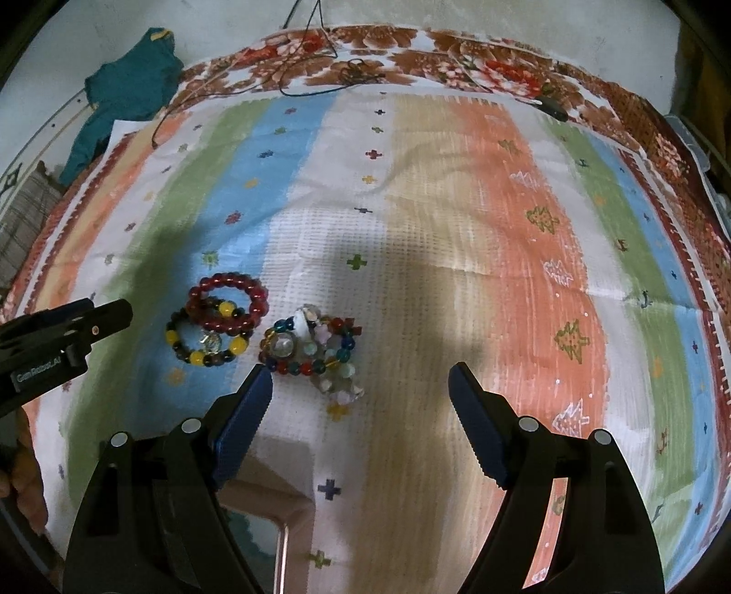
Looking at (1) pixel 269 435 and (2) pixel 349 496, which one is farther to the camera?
(1) pixel 269 435

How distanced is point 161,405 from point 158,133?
58.5cm

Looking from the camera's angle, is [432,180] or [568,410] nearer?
[568,410]

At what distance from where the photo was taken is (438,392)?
0.179 m

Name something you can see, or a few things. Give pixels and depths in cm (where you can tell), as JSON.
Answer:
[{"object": "yellow-and-dark bead bracelet", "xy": [206, 343]}, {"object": "dark plug", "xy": [553, 108], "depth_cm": 38.3}, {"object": "red bead bracelet", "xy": [227, 307]}, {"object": "metal box", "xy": [274, 517], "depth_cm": 9.6}]

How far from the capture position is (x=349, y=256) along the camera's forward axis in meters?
0.230

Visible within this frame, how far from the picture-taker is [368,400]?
0.179m

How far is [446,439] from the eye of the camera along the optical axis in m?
0.164

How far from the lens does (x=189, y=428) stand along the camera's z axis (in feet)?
0.221

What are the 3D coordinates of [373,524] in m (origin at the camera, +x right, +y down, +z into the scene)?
(0.005, 0.146, 0.138)

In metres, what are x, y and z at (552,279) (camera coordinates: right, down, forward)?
(0.169, -0.017, 0.214)

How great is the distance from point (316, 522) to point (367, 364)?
11.9cm

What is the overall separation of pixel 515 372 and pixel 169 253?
34.9 cm

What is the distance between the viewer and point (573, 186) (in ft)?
0.922

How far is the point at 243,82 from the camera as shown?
18.53 inches

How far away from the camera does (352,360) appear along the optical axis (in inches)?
7.59

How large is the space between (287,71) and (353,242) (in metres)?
0.558

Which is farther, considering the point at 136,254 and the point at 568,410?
the point at 136,254
